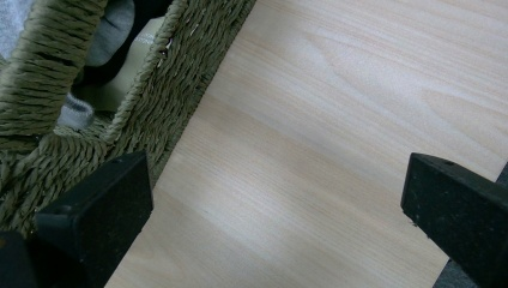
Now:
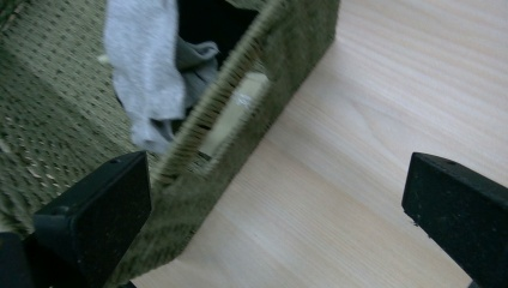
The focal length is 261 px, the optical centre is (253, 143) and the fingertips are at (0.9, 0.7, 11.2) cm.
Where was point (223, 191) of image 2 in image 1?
[164, 164]
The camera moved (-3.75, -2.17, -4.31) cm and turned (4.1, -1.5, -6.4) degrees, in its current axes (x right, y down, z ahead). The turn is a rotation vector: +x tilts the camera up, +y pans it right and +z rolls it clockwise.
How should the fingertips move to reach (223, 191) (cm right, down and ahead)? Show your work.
Match in image 1: (164, 164)
Lens distortion: small
Without the rotation = (164, 164) rotated by (-4.1, 1.5, 6.4) degrees = (168, 173)
Parallax in x = 168 - 223 = -55 px
Pixels from centre = 168 - 253 = -85 px
Depth = (focal length * move right - pixels from centre * move ahead) / parallax = (261 * (-3.75) - (-85) * (-4.31)) / (-55) = (-978.75 - 366.35) / (-55) = -1345.1 / (-55) = 24.5 cm
Right of the camera = (x - centre x) * depth / focal length = (223 - 253) * 24.5 / 261 = -2.8 cm
Down from the camera = (y - centre y) * depth / focal length = (191 - 143) * 24.5 / 261 = 4.5 cm
From the fingertips = (right, down, depth) - fingertips = (-2.8, 4.5, 24.5) - (0.9, 0.7, 11.2) = (-3.7, 3.8, 13.3) cm
Between the fingers? no
